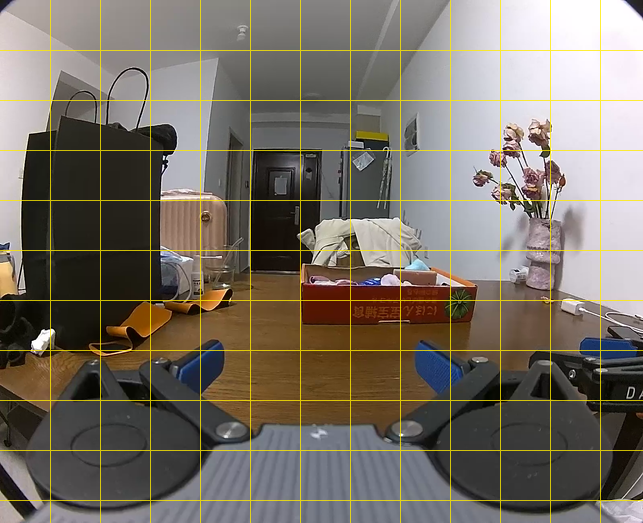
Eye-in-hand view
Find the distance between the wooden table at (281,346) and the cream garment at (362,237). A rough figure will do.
1.1 meters.

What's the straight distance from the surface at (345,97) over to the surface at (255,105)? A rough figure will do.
1.4 meters.

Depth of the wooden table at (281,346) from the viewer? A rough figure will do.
0.4 meters.

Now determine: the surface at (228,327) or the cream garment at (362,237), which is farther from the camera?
The cream garment at (362,237).

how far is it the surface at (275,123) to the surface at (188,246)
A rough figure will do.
4.5 meters.

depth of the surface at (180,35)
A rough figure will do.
2.0 meters.

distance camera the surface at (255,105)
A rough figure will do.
4.0 meters.

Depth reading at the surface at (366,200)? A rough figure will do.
3.3 meters.

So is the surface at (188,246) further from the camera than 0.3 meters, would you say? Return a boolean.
True

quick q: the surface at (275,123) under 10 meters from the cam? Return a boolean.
True

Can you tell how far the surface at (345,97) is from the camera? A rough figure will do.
3.7 meters.

